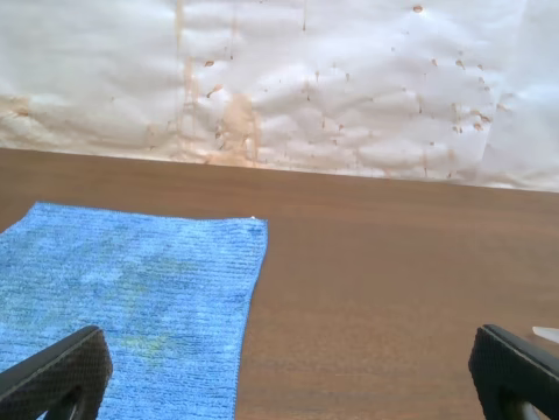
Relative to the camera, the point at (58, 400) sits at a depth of eighty-two millimetres.
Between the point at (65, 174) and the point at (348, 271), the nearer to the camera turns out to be the point at (348, 271).
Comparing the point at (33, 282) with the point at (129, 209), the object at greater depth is the point at (129, 209).
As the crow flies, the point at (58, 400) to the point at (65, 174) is five hundred sixty-three millimetres.
